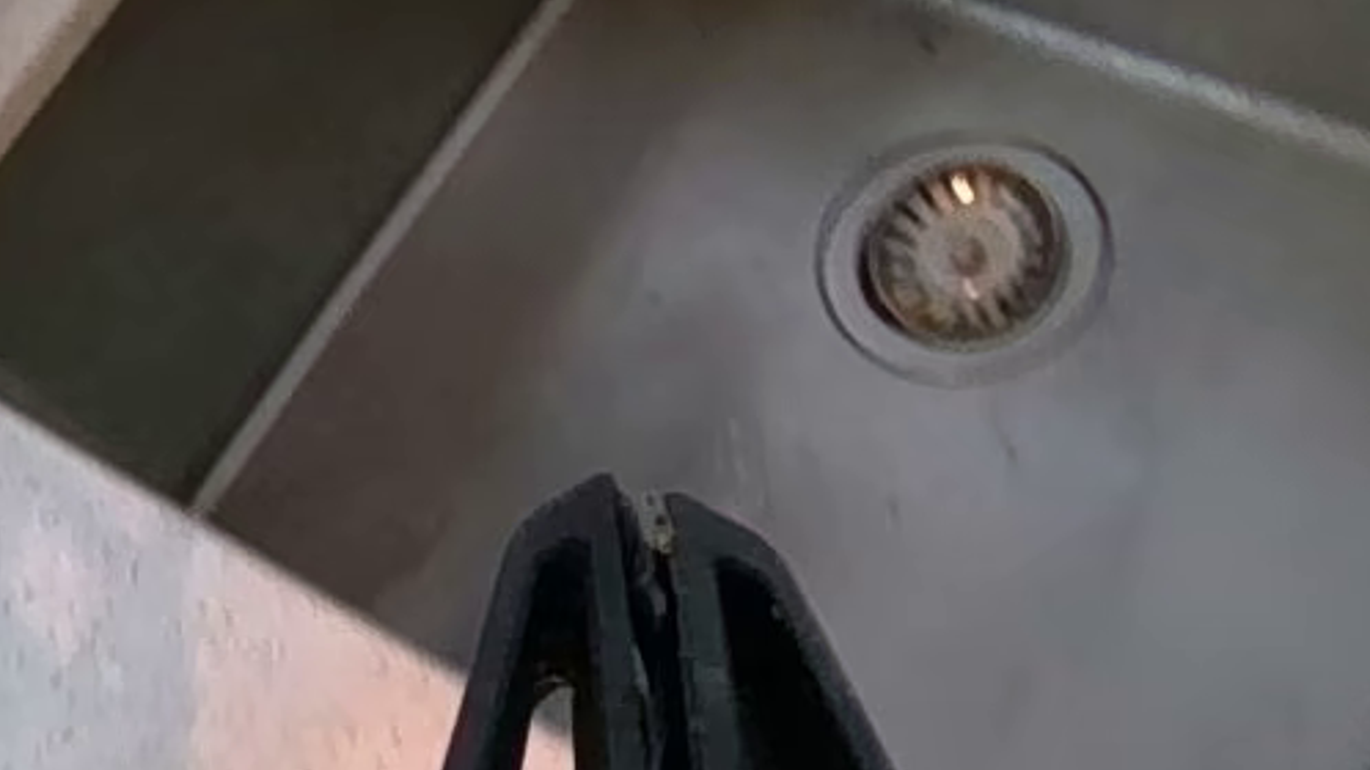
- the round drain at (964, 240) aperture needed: 12 cm
